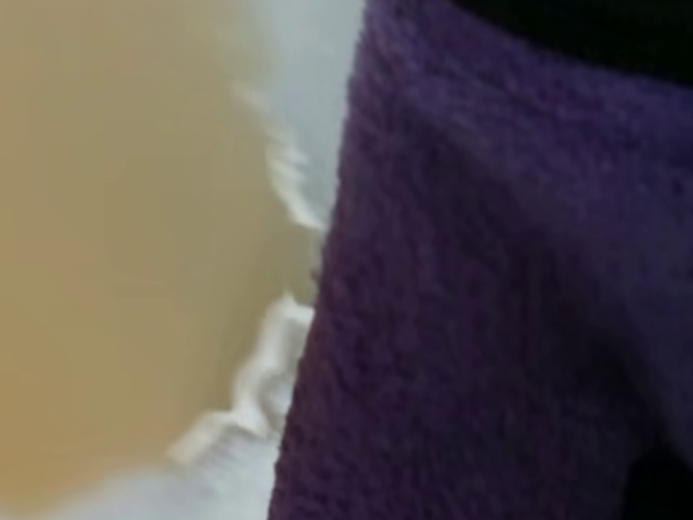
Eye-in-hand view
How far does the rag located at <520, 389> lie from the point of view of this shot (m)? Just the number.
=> 0.117
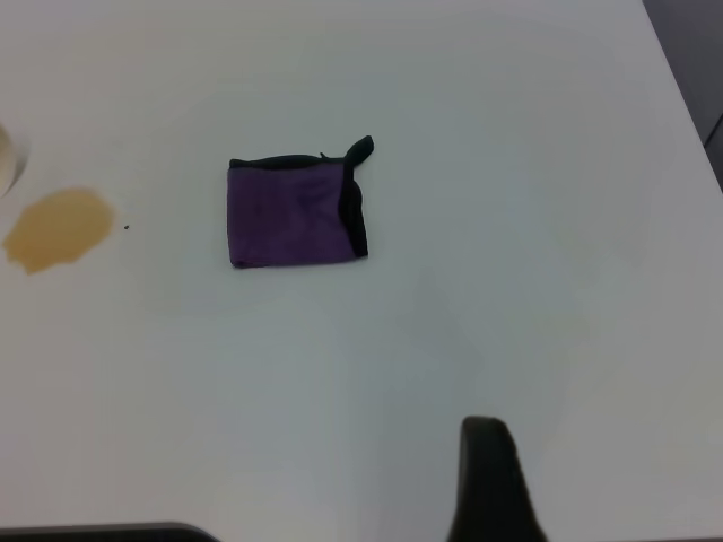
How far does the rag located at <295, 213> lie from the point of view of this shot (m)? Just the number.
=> 0.575
